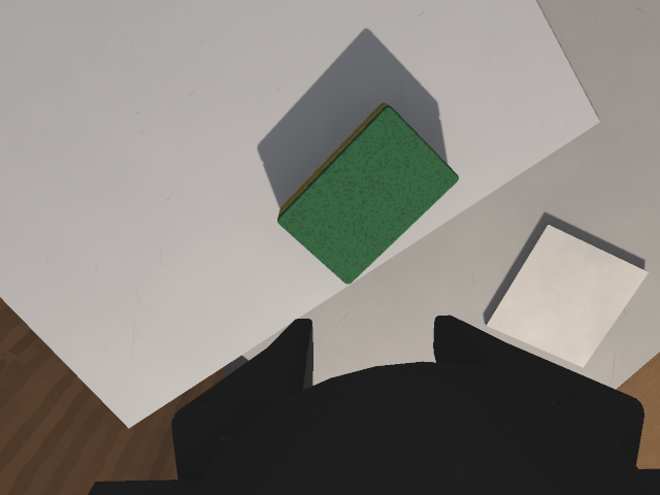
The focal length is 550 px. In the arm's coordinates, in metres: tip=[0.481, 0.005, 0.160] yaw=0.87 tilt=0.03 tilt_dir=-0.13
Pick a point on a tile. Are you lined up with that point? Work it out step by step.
Tile: pixel (565, 295)
Where the gripper would land: (340, 171)
Gap right in the image ≈ 0.160 m
Gap up in the image ≈ -0.098 m
Image right, in the arm's axes = (cos(yaw), sin(yaw)) = (cos(0.87), sin(0.87)) = (0.645, 0.764)
Image up, in the arm's axes = (-sin(yaw), cos(yaw)) = (-0.764, 0.645)
Move = gap right * image right + gap up * image up = 0.160 * (0.645, 0.764) + (-0.098) * (-0.764, 0.645) = (0.178, 0.059) m
Goal = tip + move = (0.481, 0.005) + (0.178, 0.059) = (0.659, 0.064) m
Length of the move = sqrt(0.178^2 + 0.059^2) = 0.188 m
Lined up (within 0.02 m)? 0.188 >= 0.02, so no
